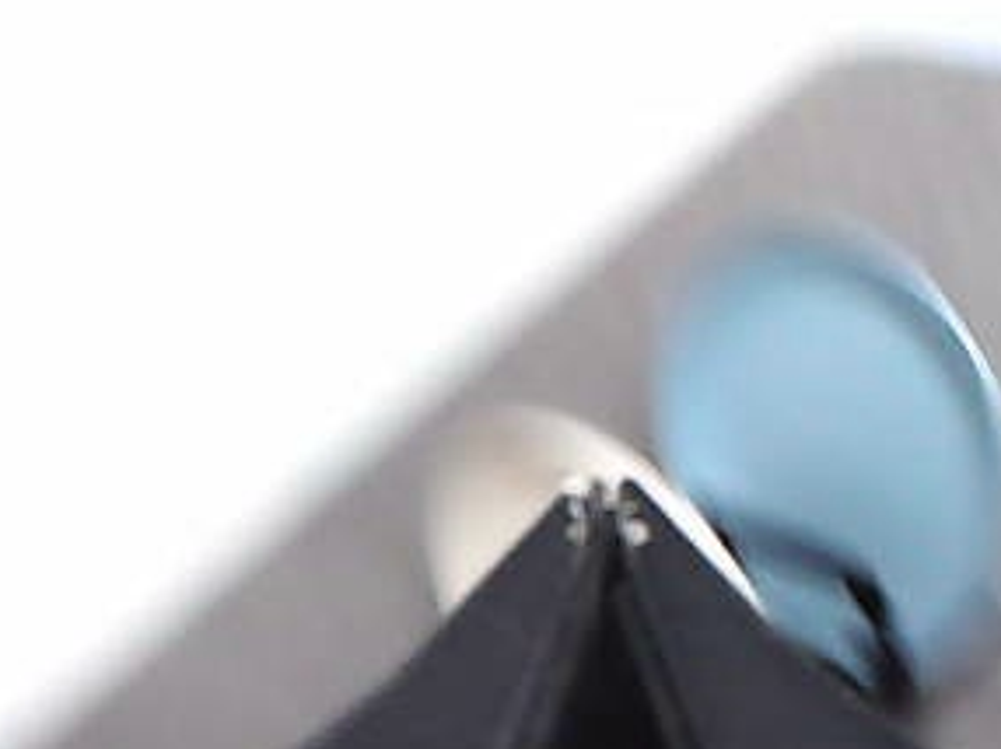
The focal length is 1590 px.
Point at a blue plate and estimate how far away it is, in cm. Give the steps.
Position in the image: (831, 404)
Edge pixels: (717, 257), (990, 648)
Span in pixels = √((990 − 717)² + (648 − 257)²) = 477 px
Actual span ≈ 22.4 cm
Depth = focal length × actual span ÷ span in pixels = 1590 × 22.4 ÷ 477 = 74.7 cm
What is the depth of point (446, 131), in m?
1.02
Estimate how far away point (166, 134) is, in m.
0.87
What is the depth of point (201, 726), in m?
0.83
